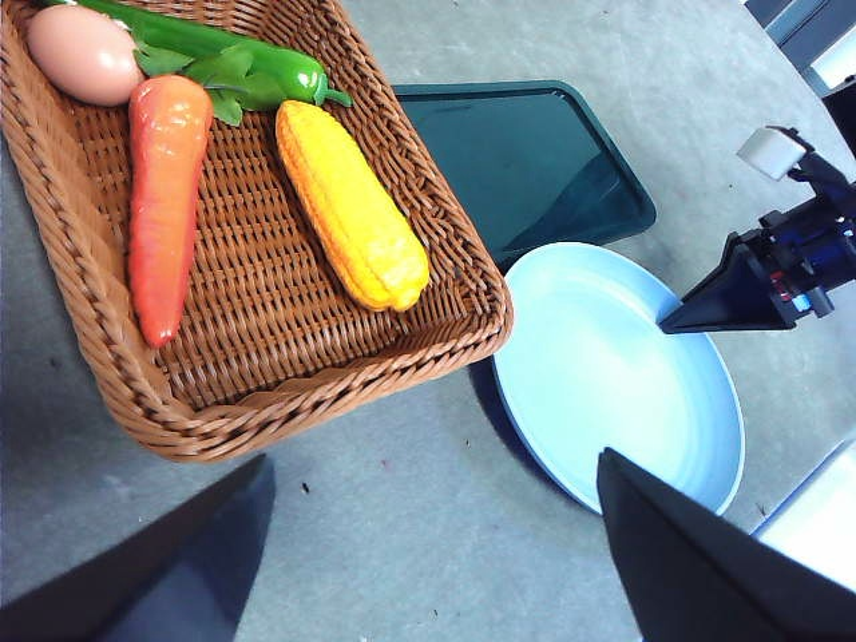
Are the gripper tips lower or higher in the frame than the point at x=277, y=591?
higher
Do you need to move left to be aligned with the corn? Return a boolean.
true
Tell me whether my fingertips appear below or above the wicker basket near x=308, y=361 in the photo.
below
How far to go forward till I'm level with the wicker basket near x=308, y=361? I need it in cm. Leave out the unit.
17.8
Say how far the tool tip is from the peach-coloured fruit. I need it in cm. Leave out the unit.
29.4
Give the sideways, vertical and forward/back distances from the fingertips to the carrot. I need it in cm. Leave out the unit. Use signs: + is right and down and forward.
-12.9, -2.7, 18.2
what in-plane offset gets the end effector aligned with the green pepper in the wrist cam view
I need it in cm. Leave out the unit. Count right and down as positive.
-11.6, -9.1
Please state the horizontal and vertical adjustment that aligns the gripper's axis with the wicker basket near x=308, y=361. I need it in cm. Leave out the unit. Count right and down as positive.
-6.7, 5.7
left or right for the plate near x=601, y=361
right
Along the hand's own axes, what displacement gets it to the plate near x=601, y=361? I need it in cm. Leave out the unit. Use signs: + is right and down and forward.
11.2, 10.3, 28.2
